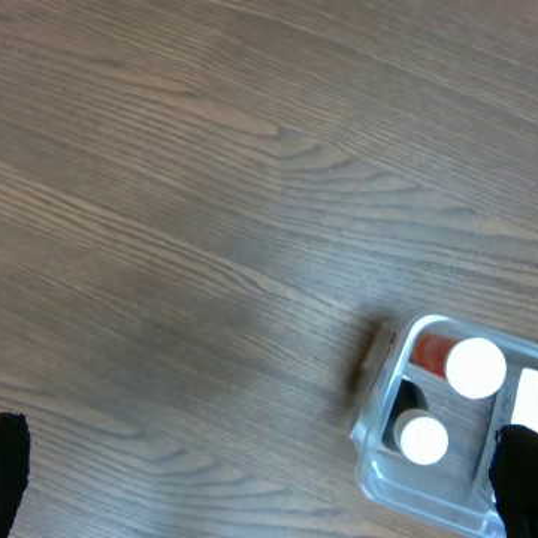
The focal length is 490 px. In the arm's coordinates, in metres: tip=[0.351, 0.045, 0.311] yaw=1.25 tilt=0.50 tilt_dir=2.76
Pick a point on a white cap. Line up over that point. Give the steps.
White cap: at (474, 359)
Where the gripper would land: (243, 325)
Gap right in the image ≈ 0.132 m
Gap up in the image ≈ -0.009 m
Image right, in the arm's axes = (cos(yaw), sin(yaw)) = (cos(1.25), sin(1.25)) = (0.315, 0.949)
Image up, in the arm's axes = (-sin(yaw), cos(yaw)) = (-0.949, 0.315)
Move = gap right × image right + gap up × image up = 0.132 × (0.315, 0.949) + (-0.009) × (-0.949, 0.315) = (0.050, 0.122) m
New position = tip + move = (0.351, 0.045) + (0.050, 0.122) = (0.401, 0.167) m
Distance to move = √(0.050² + 0.122²) = 0.132 m
Lined up before the move (within 0.02 m)? 0.132 ≥ 0.02, so no
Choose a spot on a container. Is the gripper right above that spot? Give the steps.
Container: at (441, 492)
Where the gripper would land: (243, 325)
Gap right in the image ≈ 0.171 m
Gap up in the image ≈ -0.139 m
Image right, in the arm's axes = (cos(yaw), sin(yaw)) = (cos(1.25), sin(1.25)) = (0.315, 0.949)
Image up, in the arm's axes = (-sin(yaw), cos(yaw)) = (-0.949, 0.315)
Move = gap right × image right + gap up × image up = 0.171 × (0.315, 0.949) + (-0.139) × (-0.949, 0.315) = (0.186, 0.118) m
New position = tip + move = (0.351, 0.045) + (0.186, 0.118) = (0.537, 0.163) m
Distance to move = √(0.186² + 0.118²) = 0.220 m
Lined up (within 0.02 m)? 0.220 ≥ 0.02, so no
